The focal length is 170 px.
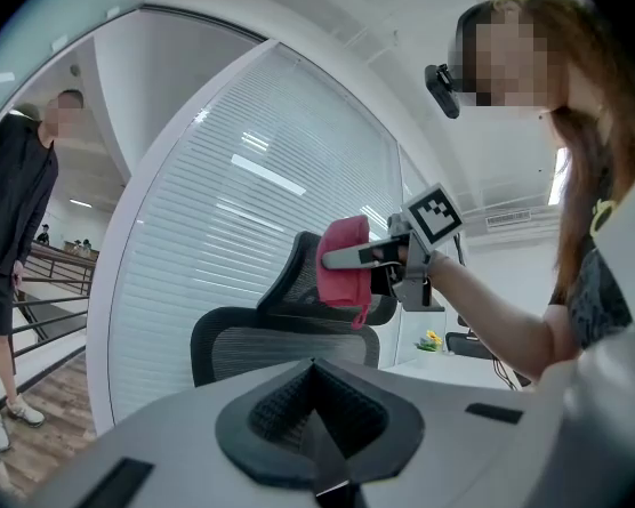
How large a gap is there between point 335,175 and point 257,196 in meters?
0.377

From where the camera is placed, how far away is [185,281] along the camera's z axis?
31.3 centimetres

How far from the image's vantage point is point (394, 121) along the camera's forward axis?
1326mm

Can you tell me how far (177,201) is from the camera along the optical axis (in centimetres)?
32.6

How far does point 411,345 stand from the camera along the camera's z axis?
2.890 ft

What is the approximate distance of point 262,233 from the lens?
17.96 inches

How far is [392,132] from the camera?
3.894 feet

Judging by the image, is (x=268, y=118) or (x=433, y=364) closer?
(x=268, y=118)

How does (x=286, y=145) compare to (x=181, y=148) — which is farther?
(x=286, y=145)

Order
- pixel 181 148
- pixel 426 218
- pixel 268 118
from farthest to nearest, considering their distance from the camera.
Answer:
1. pixel 268 118
2. pixel 181 148
3. pixel 426 218

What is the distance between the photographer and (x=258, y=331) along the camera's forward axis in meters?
0.308

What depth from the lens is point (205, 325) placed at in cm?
24.2

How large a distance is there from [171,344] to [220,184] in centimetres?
40.1

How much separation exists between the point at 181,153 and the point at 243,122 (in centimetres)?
24.0

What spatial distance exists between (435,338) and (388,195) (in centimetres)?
82.9

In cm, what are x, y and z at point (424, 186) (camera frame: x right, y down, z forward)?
(102.4, -66.1, 148.3)

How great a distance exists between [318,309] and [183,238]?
1.106 feet

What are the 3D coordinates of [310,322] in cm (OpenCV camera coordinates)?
(-1.7, 16.2, 38.7)

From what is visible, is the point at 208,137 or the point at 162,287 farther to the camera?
the point at 208,137

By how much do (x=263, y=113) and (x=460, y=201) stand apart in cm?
401.6

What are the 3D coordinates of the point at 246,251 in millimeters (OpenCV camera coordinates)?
(-181, -8, 419)

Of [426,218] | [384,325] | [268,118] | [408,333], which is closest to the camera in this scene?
[426,218]

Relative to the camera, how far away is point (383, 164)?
1.013 metres
